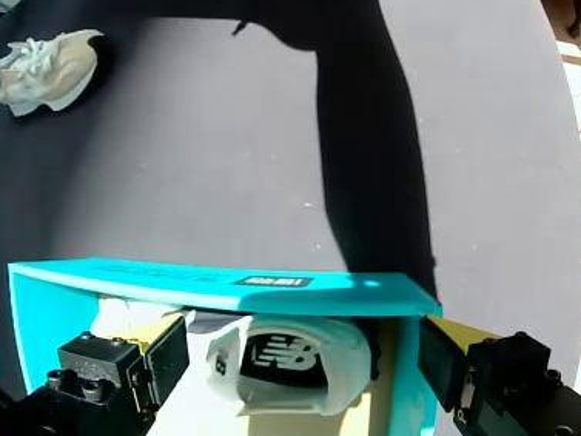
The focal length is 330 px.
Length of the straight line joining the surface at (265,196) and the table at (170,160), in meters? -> 0.124 meters
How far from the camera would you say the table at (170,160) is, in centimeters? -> 35.3 centimeters
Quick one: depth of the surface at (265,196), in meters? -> 0.327 meters
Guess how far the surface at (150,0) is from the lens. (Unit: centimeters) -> 38.3 centimeters
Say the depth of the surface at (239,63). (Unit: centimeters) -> 34.3 centimeters
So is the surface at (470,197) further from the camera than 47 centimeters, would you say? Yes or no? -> no
